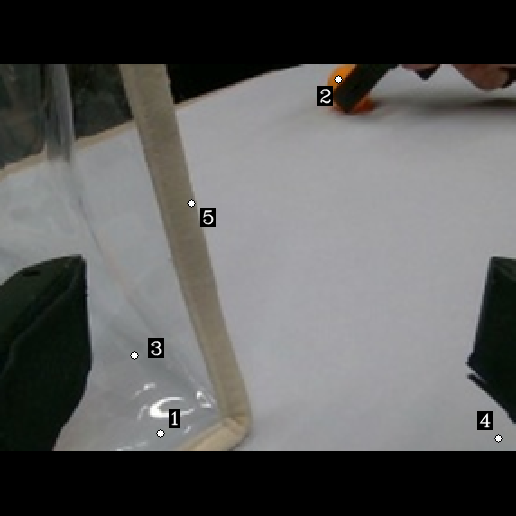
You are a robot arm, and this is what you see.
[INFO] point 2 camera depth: 0.47 m
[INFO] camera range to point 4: 0.17 m
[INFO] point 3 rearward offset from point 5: 0.08 m
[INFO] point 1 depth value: 0.18 m
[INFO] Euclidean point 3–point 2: 0.34 m
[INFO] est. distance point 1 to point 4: 0.12 m
